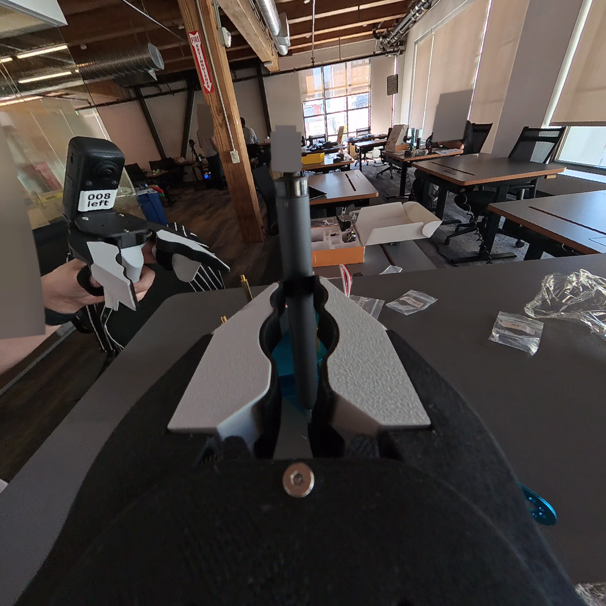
The dark grey cylindrical screwdriver @ column 296, row 249 has a depth from the camera of 0.13 m.
Of the spot at column 583, row 500 and the spot at column 483, row 78, the more distant from the viewpoint is the spot at column 483, row 78.
Between the spot at column 193, row 372 and the spot at column 525, row 56, the more distant from the lens is the spot at column 525, row 56.
Along the camera's viewing axis, the spot at column 237, row 230 is 4.13 m out.
